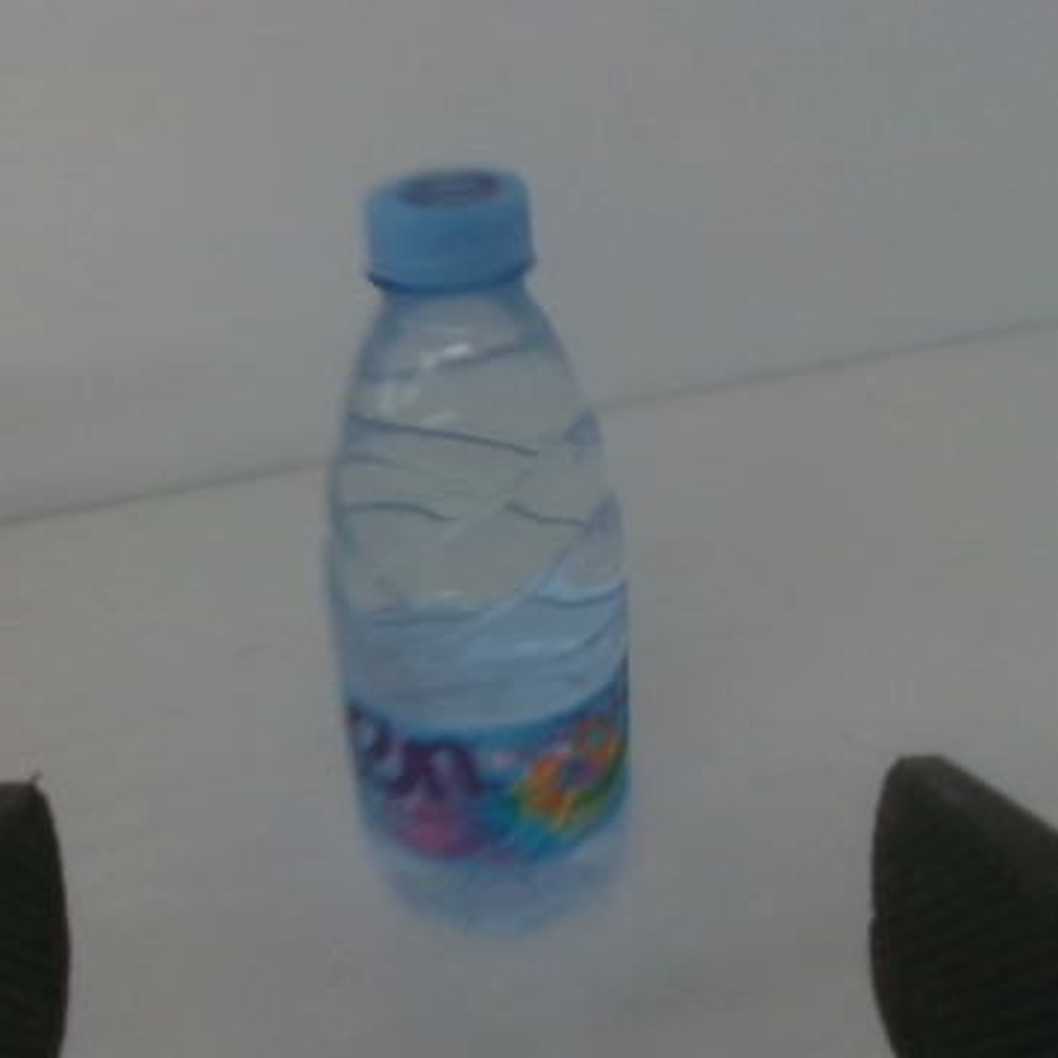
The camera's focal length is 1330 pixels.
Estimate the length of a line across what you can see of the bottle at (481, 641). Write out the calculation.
True size ~ 16.9 cm
Edge pixels: (442, 171), (505, 930)
Size in the image = sqrt((505 - 442)**2 + (930 - 171)**2) = 762 px
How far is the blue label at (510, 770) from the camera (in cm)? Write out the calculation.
True size ~ 5.9 cm
Edge pixels: (360, 788), (623, 757)
Size in the image = sqrt((623 - 360)**2 + (788 - 757)**2) = 265 px
Distance from the camera = focal length * true size / size in the image = 1330 * 5.9 / 265 = 29.6 cm
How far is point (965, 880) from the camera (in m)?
0.099
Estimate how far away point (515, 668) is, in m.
0.272
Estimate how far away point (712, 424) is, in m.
0.522
